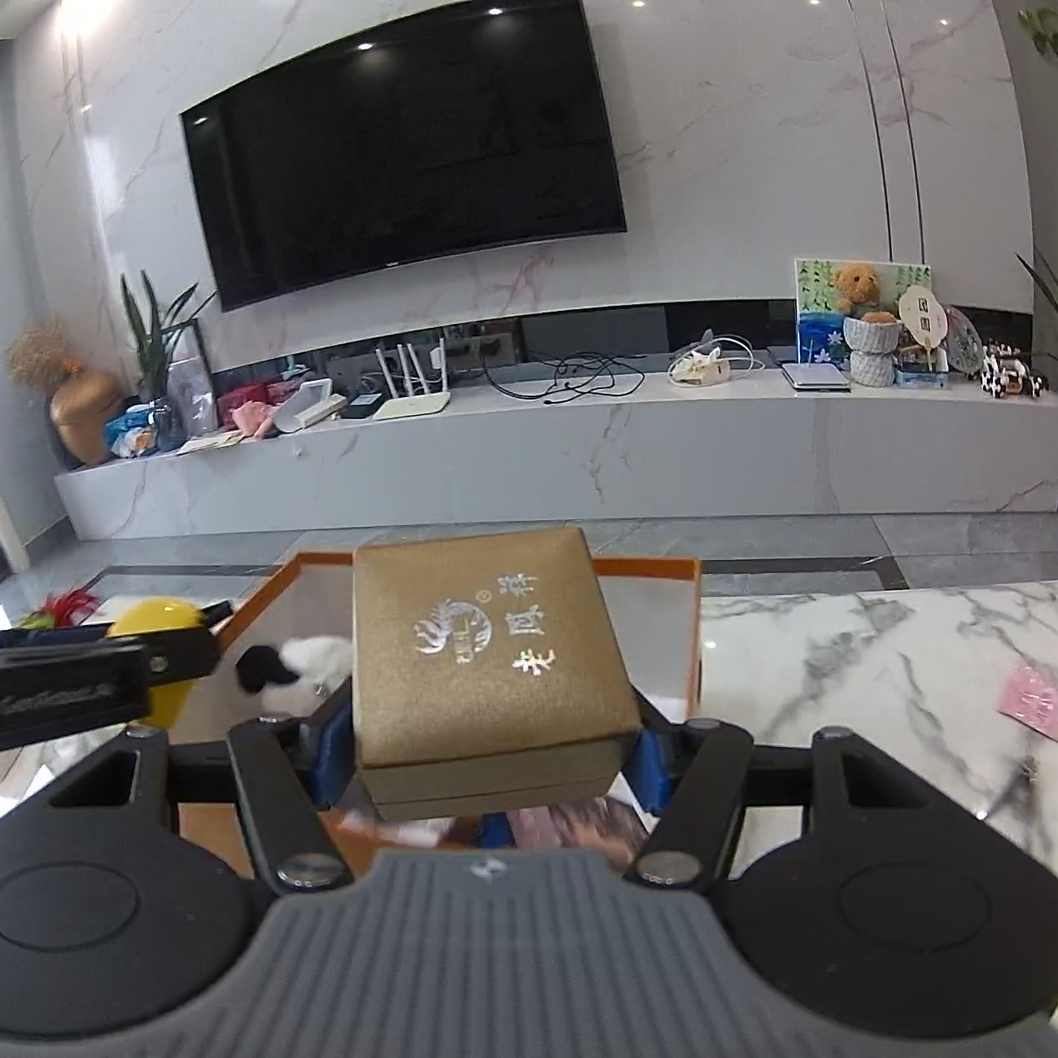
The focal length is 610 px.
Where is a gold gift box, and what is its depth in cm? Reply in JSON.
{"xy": [491, 660], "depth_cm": 11.4}
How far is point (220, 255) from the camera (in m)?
1.544
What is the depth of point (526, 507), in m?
1.556
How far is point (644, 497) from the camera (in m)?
1.459
